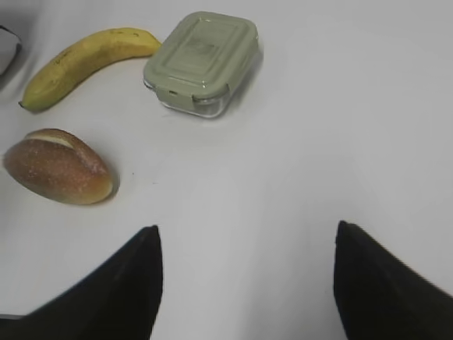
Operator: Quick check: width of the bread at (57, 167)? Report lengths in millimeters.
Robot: 65 mm
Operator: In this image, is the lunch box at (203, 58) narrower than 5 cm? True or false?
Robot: False
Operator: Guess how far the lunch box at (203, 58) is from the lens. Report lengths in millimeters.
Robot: 436 mm
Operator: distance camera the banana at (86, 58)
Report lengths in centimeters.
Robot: 50.1 cm
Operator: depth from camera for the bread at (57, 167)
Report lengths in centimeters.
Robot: 36.5 cm
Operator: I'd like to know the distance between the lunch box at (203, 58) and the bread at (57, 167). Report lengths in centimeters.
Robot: 19.3 cm
